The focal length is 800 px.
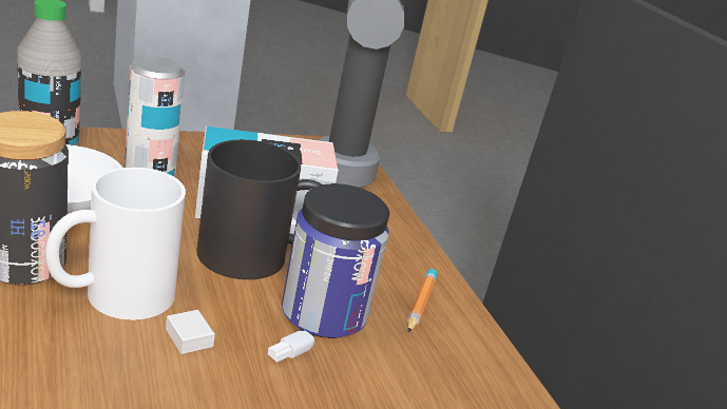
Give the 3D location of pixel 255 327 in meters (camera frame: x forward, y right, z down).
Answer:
(0.673, -0.091, 0.104)

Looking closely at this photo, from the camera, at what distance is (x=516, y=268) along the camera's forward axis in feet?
4.045

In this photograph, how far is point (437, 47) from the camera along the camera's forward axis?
2861mm

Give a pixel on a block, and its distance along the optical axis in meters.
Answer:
(190, 331), 0.627 meters

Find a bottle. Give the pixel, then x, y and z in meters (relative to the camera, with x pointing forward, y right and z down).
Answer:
(51, 69), at (0.802, -0.316, -0.137)

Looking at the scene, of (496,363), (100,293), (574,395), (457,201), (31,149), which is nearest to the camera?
(31,149)

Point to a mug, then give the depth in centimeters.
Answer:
[248, 208], 69.4 centimeters

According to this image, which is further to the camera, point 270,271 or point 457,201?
point 457,201

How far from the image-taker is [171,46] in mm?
2106

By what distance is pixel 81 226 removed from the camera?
0.754 meters

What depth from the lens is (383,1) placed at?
0.832 metres

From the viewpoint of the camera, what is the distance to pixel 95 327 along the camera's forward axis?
2.075 feet

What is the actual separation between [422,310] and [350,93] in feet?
0.925

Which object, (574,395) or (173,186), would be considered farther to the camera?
(574,395)

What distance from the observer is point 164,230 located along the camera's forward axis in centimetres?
62.2

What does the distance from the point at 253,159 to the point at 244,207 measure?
0.268 ft

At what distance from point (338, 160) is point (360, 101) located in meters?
0.072

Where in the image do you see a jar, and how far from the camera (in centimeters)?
[20, 194], 61.3 centimeters

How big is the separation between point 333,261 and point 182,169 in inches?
12.83

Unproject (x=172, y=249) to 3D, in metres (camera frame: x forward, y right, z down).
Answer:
(0.641, -0.154, 0.036)

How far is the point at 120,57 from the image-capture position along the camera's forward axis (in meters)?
2.412
